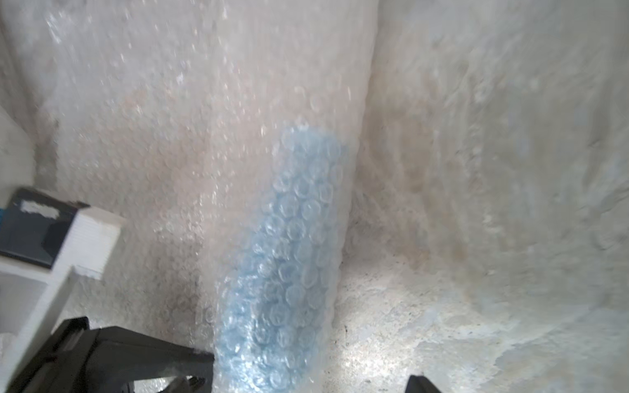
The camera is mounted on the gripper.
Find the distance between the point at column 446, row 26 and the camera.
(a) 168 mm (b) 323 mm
(a)

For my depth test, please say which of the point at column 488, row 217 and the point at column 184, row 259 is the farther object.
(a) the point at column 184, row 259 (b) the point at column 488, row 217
(a)

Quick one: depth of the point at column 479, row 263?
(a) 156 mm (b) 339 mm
(a)

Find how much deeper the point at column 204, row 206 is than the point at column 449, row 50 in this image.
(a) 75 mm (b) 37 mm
(b)

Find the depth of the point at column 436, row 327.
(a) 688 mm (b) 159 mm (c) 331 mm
(b)

